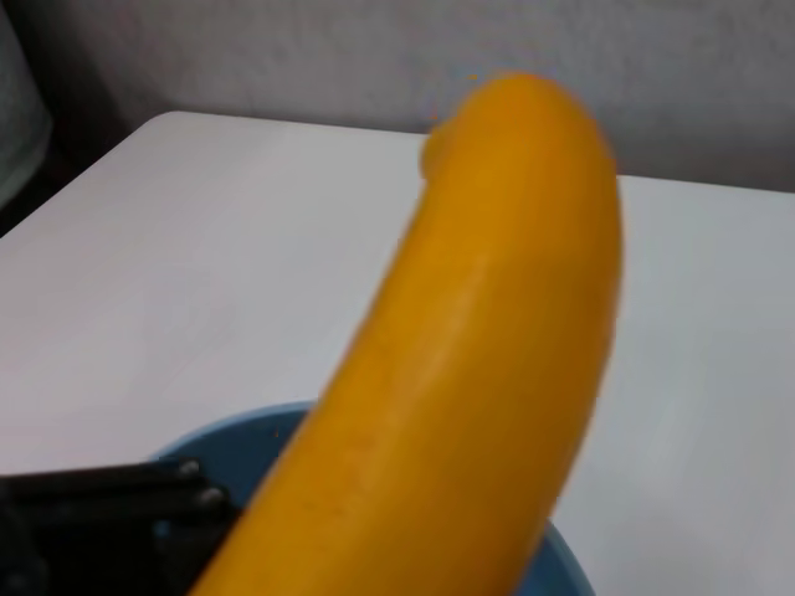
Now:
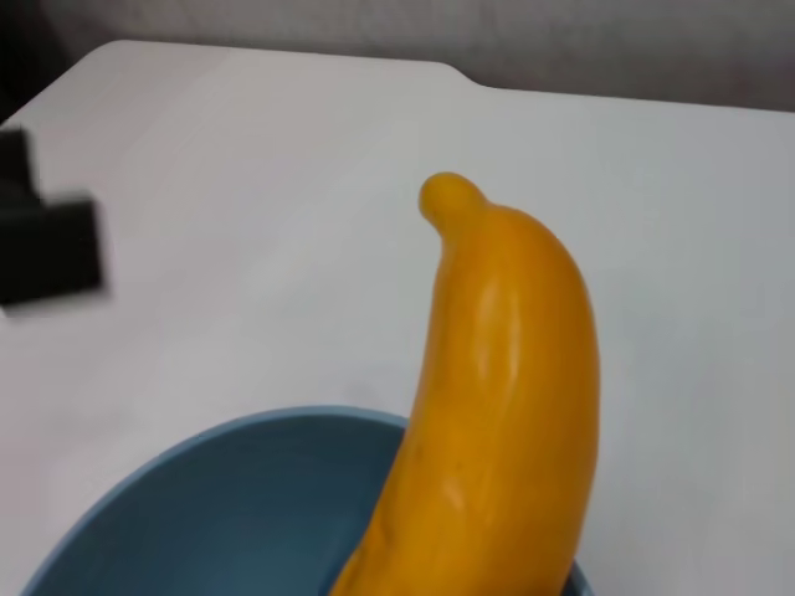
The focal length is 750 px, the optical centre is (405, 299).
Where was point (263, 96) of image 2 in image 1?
[317, 169]
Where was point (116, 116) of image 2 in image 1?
[173, 185]
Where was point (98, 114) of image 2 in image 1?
[156, 183]
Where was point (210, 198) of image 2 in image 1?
[266, 270]
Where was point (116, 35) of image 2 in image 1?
[172, 105]
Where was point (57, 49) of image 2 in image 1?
[115, 116]
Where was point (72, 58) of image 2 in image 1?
[129, 126]
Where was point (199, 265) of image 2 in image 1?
[256, 338]
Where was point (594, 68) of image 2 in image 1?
[646, 150]
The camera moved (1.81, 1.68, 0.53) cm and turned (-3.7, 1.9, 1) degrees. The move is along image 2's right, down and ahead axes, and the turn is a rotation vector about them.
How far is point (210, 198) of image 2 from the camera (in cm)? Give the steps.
Same point in image 1: (266, 270)
Lens distortion: small
Without the rotation = (266, 270) rotated by (3.7, -1.9, -1) degrees = (238, 224)
Shift in x = 238 − 210 = 28 px
Pixels from centre = 238 − 405 = -167 px
Depth = (focal length × move right − pixels from centre × move ahead) ÷ shift = (750 × 1.81 − (-167) × 0.53) ÷ 28 = (1357.5 − (-88.51)) ÷ 28 = 1446.01 ÷ 28 = 51.6 cm
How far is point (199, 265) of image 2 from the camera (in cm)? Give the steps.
Same point in image 1: (256, 338)
Lens distortion: small
Without the rotation = (256, 338) rotated by (3.7, -1.9, -1) degrees = (230, 292)
Shift in x = 230 − 199 = 31 px
Pixels from centre = 230 − 405 = -175 px
Depth = (focal length × move right − pixels from centre × move ahead) ÷ shift = (750 × 1.81 − (-175) × 0.53) ÷ 31 = (1357.5 − (-92.75)) ÷ 31 = 1450.25 ÷ 31 = 46.8 cm
